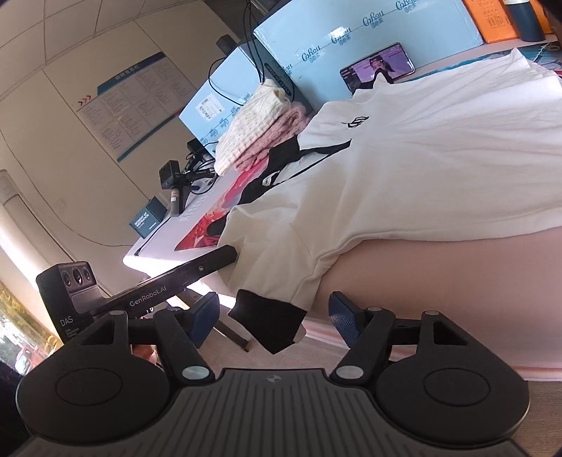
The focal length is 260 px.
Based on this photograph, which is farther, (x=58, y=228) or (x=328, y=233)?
(x=58, y=228)

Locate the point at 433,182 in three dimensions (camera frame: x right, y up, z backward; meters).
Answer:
(0.122, 0.039, -0.168)

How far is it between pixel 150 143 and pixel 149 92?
0.568 metres

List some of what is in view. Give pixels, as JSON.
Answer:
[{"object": "black cuff", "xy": [270, 323]}]

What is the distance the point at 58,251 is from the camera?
62.96 inches

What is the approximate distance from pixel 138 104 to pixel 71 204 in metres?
1.116

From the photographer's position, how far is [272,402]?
4.7 centimetres

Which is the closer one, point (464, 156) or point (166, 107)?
point (464, 156)

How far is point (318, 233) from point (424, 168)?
10.5 cm

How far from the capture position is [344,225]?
0.198m

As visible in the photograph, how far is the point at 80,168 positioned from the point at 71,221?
45.1 centimetres

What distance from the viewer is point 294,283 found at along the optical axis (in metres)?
0.186

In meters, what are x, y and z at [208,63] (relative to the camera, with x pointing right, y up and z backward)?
(-0.733, 1.927, -2.438)

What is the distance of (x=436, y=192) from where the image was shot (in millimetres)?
160

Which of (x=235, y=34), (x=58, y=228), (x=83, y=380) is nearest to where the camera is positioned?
(x=83, y=380)

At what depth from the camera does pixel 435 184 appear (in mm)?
165

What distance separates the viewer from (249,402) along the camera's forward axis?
4.7 centimetres

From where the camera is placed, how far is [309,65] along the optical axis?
1.749 ft
